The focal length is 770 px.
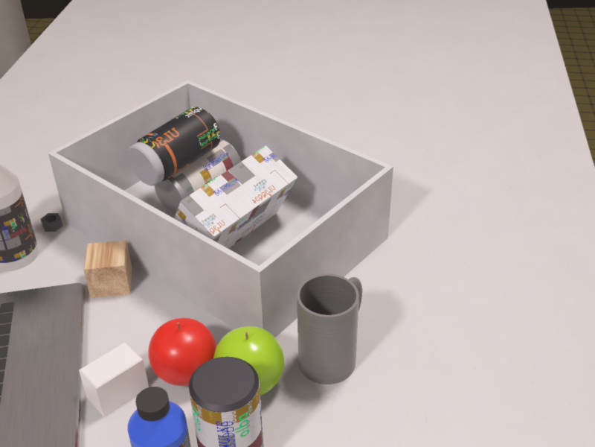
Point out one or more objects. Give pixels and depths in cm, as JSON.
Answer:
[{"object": "bottle", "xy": [158, 421], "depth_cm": 71.1}, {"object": "block", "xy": [114, 378], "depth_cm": 82.4}, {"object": "jar", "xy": [173, 146], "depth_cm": 103.7}, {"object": "box", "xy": [238, 199], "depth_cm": 99.1}]

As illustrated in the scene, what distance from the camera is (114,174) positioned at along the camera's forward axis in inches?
44.77

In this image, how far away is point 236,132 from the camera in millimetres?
1163

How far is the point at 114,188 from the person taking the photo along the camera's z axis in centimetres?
97.0

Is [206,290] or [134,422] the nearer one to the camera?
[134,422]

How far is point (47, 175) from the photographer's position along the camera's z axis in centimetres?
120.5

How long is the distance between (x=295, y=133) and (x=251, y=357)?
0.38 m

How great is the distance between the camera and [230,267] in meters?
0.88

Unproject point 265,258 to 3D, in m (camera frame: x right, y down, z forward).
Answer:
(-0.044, 0.048, 1.038)

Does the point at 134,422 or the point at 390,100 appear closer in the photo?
the point at 134,422

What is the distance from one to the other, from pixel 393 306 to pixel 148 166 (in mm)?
371

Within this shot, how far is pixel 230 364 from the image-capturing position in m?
0.74

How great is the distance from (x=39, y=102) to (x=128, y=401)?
0.72 m

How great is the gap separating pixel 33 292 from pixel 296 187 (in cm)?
39.4

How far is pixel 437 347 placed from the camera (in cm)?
91.4

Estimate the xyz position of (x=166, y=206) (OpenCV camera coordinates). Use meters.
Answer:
(-0.189, -0.024, 1.118)

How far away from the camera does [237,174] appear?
1012 mm

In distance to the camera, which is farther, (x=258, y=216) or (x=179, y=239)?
(x=258, y=216)
